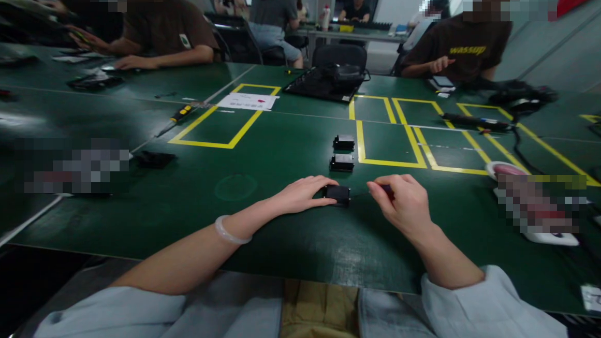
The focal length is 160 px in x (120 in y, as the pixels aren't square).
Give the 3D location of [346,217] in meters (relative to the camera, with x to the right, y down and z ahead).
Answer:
(0.094, 0.132, 0.325)

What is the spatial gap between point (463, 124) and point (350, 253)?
0.78 m

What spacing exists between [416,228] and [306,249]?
0.600 ft

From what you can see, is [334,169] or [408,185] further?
[334,169]

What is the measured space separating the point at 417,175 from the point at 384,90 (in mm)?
877

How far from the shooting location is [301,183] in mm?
322

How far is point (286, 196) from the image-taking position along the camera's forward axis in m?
0.30

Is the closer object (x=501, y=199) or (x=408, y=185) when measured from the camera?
(x=408, y=185)

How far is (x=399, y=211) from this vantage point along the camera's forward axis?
0.20 m

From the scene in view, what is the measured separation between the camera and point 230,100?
2.344 feet

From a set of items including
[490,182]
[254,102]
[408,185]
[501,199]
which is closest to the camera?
[408,185]

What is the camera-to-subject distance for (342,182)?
1.298 ft

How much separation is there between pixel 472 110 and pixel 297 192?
43.41 inches

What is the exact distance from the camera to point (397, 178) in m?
0.20

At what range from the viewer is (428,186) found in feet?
1.22

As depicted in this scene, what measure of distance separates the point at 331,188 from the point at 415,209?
16.7 centimetres

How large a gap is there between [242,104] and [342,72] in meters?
0.51

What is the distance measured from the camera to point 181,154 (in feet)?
1.58

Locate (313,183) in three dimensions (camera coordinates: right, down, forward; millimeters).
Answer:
(27, 38, 320)

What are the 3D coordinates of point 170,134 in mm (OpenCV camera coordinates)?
(-393, -141, 551)

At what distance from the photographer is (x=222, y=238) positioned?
0.26 metres

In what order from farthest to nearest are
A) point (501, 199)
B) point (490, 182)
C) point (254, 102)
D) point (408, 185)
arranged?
1. point (254, 102)
2. point (490, 182)
3. point (501, 199)
4. point (408, 185)
